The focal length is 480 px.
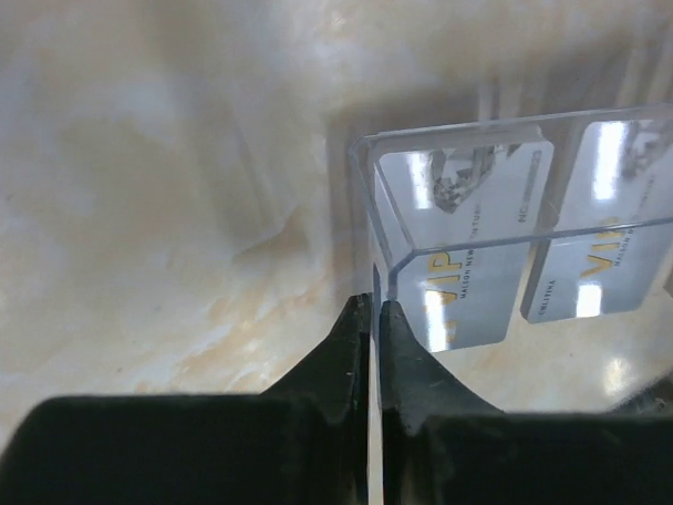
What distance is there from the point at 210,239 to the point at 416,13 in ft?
0.288

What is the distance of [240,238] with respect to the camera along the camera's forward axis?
0.149 meters

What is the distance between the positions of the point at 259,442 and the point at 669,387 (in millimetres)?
530

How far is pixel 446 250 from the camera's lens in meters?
0.155

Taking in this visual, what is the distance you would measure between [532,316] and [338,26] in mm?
133

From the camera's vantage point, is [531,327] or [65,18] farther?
[531,327]

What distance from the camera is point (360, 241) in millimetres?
169

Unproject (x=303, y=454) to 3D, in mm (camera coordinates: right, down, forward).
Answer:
(-2, 15, 36)

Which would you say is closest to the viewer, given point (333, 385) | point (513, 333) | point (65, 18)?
point (333, 385)

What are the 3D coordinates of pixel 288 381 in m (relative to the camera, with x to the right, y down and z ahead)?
(-0.008, 0.023, 0.085)

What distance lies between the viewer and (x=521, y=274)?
6.66 inches

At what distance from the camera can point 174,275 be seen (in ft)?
0.481

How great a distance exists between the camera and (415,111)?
0.150 metres

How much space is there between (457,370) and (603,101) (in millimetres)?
145

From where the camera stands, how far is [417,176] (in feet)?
0.461

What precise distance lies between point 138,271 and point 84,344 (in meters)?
0.029

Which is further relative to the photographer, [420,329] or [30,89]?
[420,329]

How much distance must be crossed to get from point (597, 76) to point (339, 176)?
0.360 ft

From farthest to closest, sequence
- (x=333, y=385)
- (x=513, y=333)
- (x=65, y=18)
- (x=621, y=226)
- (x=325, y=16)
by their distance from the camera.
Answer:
(x=513, y=333) → (x=621, y=226) → (x=325, y=16) → (x=65, y=18) → (x=333, y=385)

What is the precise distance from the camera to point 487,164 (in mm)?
140

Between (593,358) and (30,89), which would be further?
(593,358)

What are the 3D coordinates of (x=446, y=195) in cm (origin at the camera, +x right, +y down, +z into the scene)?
(3.4, -1.7, 14.5)

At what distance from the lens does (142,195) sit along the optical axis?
13.0cm
